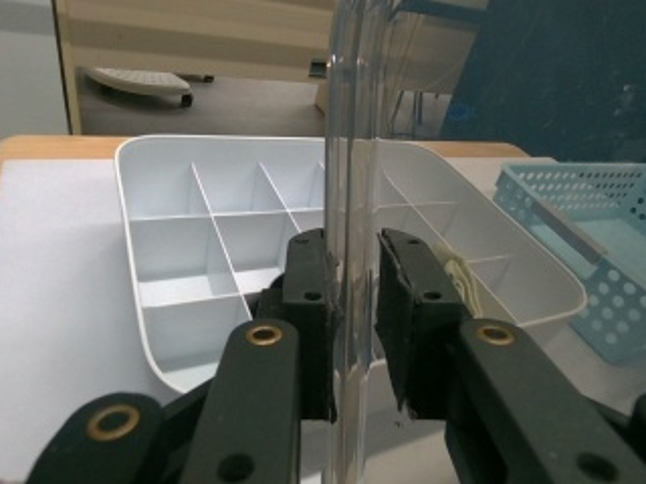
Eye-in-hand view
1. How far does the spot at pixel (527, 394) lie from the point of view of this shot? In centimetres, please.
approx. 5.7 centimetres
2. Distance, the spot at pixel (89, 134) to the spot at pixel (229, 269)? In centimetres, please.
approx. 155.6 centimetres
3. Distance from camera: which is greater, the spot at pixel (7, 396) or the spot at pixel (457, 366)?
the spot at pixel (7, 396)
